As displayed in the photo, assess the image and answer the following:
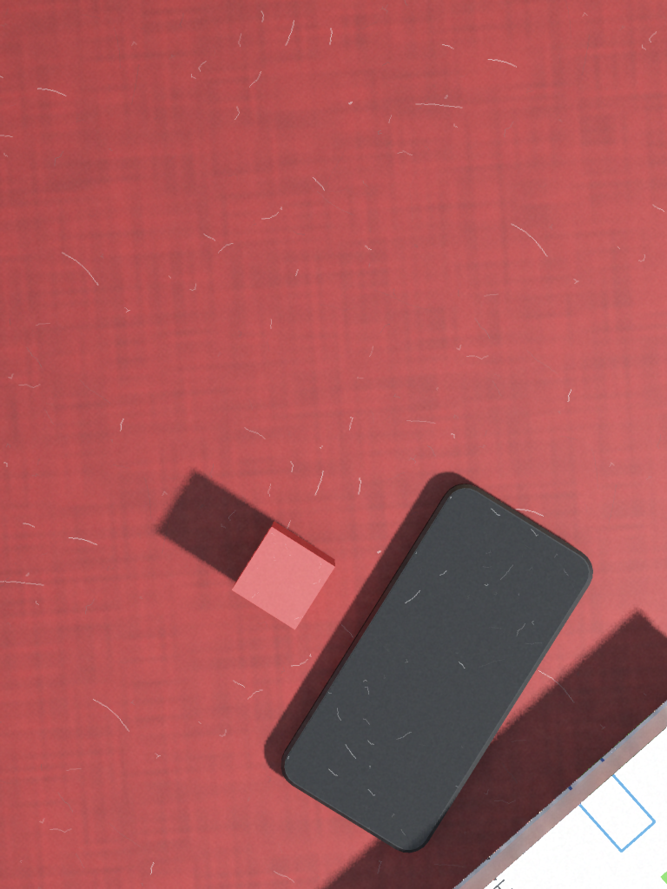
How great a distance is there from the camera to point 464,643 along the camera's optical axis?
732mm

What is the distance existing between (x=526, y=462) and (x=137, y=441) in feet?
0.520

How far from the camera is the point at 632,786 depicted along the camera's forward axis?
710 millimetres

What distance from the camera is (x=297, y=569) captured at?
2.328 ft

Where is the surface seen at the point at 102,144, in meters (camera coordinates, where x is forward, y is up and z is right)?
(0.733, 0.121, -0.093)

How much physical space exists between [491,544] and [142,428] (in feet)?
0.488

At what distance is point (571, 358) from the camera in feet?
2.416

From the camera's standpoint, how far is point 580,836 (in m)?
0.710

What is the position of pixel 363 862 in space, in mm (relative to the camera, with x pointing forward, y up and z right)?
(743, -171, 12)

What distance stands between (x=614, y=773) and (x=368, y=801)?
0.100m

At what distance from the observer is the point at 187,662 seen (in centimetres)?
74.0

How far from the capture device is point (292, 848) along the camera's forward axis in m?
0.743

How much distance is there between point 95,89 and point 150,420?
0.135 m

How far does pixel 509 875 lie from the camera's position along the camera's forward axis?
71.1cm

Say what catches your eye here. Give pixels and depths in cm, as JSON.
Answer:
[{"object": "cube", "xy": [284, 575], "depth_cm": 71.0}]
